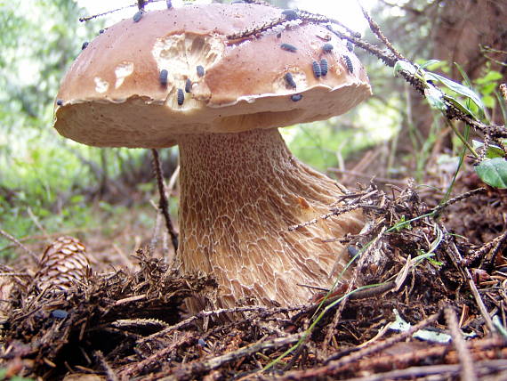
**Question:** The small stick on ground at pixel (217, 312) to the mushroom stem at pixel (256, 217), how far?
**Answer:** 5.2 cm

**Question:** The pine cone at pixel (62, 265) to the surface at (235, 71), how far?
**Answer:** 14.6 cm

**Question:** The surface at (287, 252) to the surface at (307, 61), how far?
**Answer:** 8.3 cm

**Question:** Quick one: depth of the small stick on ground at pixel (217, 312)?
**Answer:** 17.2 cm

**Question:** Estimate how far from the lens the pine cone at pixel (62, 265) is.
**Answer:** 23.9 cm

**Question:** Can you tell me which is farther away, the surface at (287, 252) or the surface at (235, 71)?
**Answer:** the surface at (287, 252)

